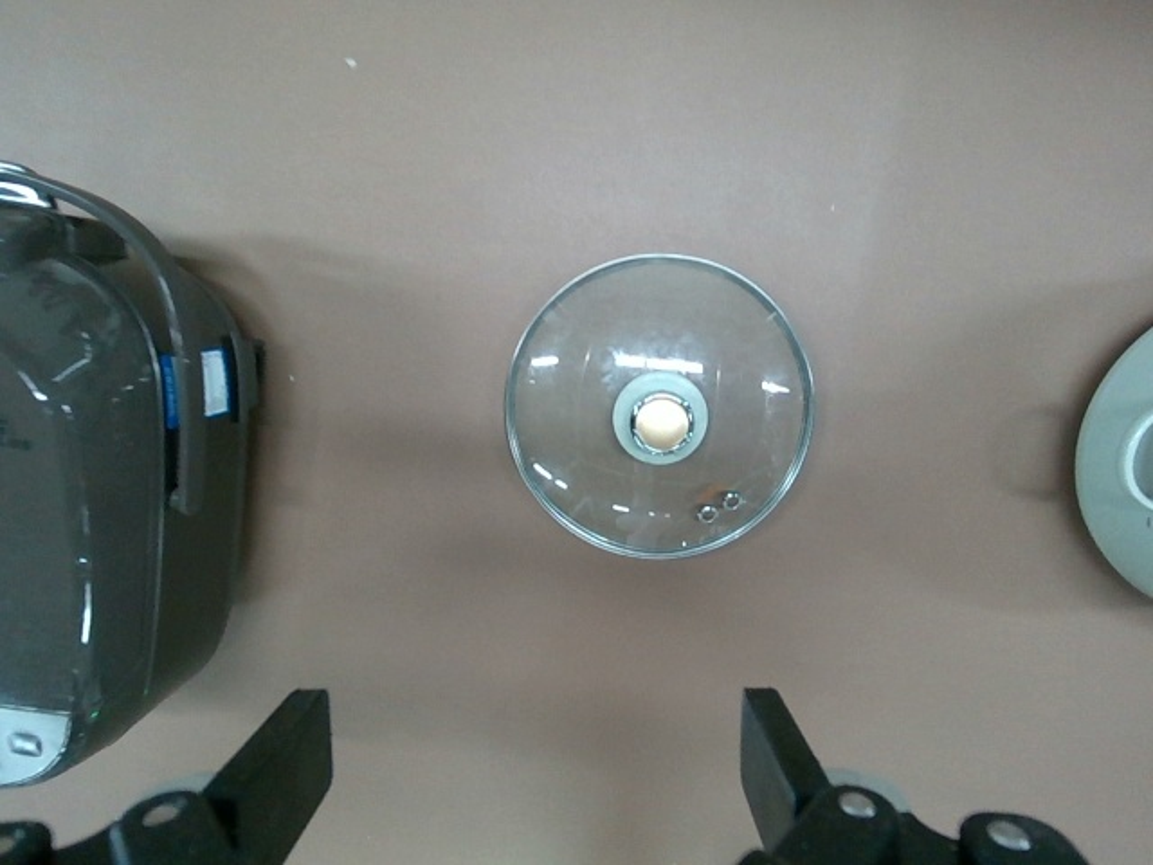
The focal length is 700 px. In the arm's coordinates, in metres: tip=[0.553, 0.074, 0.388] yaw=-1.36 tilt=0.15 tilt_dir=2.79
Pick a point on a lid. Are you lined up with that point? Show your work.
Lid: pixel (595, 476)
Spot straight below the gripper: (609, 411)
Offset right in the image ≈ -0.012 m
Offset up in the image ≈ -0.053 m
Image right, in the arm's axes = (cos(yaw), sin(yaw)) = (cos(-1.36), sin(-1.36)) = (0.209, -0.978)
Image up, in the arm's axes = (-sin(yaw), cos(yaw)) = (0.978, 0.209)
Move = offset right · image right + offset up · image up = -0.012 · (0.209, -0.978) + (-0.053) · (0.978, 0.209) = (-0.054, 0.001) m
Target = tip + move = (0.553, 0.074) + (-0.054, 0.001) = (0.499, 0.075) m
Distance to move = √((-0.054)² + 0.001²) = 0.054 m
Lined up (within 0.02 m)? 0.054 ≥ 0.02, so no
